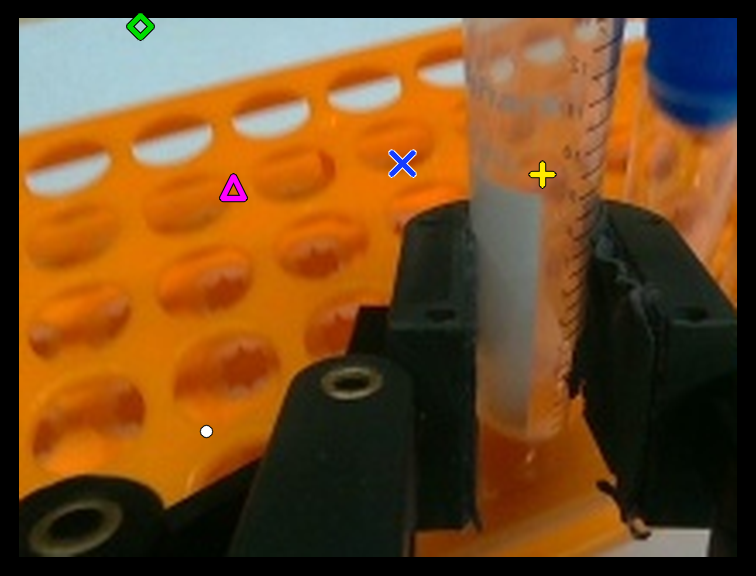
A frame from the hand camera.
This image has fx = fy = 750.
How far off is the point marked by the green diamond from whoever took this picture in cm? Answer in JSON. {"answer_cm": 29.5}
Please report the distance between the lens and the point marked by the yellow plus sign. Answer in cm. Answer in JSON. {"answer_cm": 7.0}
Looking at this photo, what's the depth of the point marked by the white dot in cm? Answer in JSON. {"answer_cm": 12.5}
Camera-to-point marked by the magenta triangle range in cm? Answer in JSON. {"answer_cm": 16.0}
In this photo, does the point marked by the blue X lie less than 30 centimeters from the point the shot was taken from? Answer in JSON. {"answer": true}
